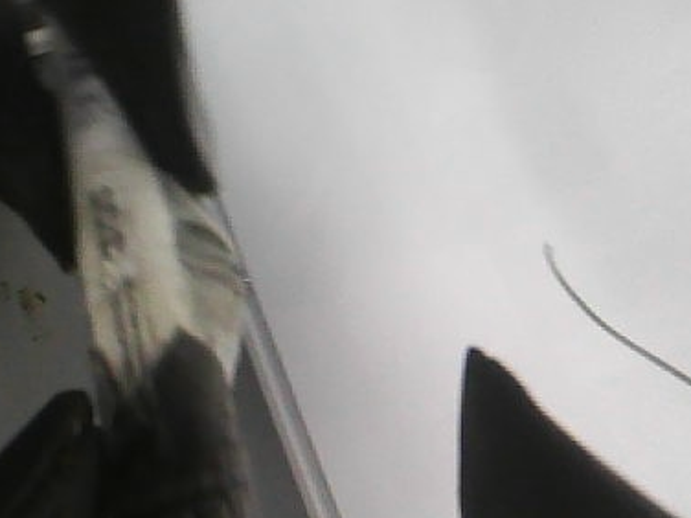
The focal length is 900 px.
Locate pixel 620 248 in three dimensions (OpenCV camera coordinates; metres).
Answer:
(0.097, -0.004, 0.334)

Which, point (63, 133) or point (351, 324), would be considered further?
point (351, 324)

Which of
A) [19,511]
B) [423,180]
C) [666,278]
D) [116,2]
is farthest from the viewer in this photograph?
[423,180]

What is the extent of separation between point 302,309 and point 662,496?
177 millimetres

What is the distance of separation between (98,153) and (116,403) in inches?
1.64

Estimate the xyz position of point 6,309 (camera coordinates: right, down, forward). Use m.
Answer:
(-0.424, 0.064, 1.111)

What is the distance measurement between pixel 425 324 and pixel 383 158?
74mm

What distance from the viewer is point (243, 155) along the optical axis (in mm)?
457

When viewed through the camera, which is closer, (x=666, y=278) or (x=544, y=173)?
(x=666, y=278)

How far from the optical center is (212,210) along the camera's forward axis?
154mm

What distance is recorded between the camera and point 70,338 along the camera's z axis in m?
1.11

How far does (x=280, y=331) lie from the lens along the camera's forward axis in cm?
44.6

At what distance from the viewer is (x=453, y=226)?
1.240 ft

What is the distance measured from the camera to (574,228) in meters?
0.34

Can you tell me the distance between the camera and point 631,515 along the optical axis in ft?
0.28

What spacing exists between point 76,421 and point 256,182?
14.02 inches

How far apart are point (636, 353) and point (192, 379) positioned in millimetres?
240

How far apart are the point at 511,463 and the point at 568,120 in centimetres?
26.5

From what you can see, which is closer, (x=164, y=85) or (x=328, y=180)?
(x=164, y=85)

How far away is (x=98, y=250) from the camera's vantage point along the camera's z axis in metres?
0.14

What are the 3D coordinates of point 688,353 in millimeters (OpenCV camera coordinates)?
(115, 31, 321)

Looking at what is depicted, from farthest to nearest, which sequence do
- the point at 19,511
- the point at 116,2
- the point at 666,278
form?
the point at 666,278 → the point at 116,2 → the point at 19,511

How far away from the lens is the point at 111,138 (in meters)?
0.14
